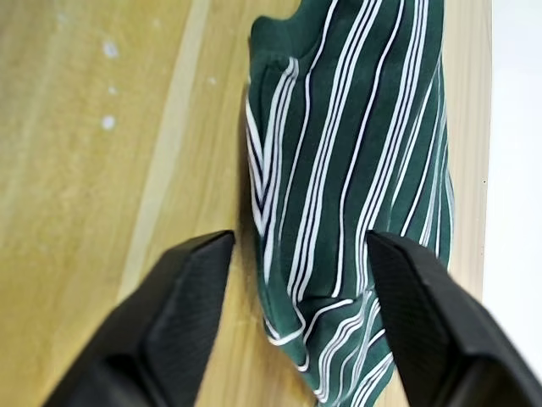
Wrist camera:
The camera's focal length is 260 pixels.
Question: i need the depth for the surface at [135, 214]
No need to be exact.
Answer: 0.10 meters.

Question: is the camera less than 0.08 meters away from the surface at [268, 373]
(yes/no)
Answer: No.

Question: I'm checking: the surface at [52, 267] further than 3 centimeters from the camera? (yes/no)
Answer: Yes.

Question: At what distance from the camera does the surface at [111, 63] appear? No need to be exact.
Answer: 0.10 meters.

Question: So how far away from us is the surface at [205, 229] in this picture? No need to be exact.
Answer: 0.11 meters.

